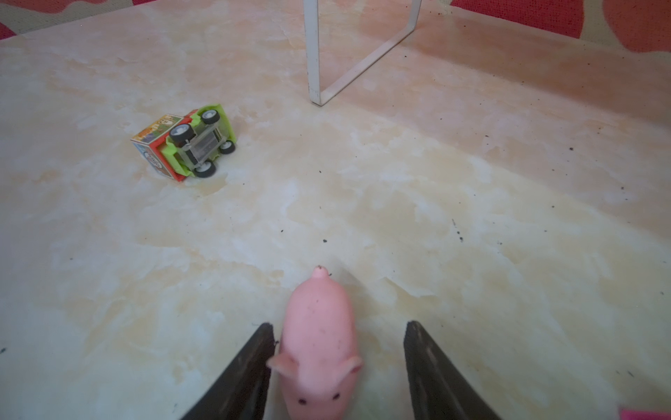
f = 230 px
| jaw tip to the pink pig distance (cm) | 1.7 |
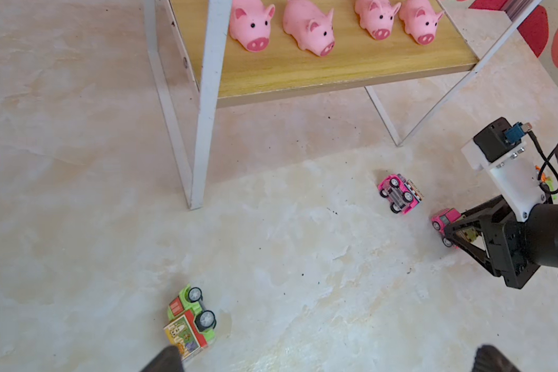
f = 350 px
| jaw tip to the end pig @ (417, 13) distance (cm) | 31.4 |
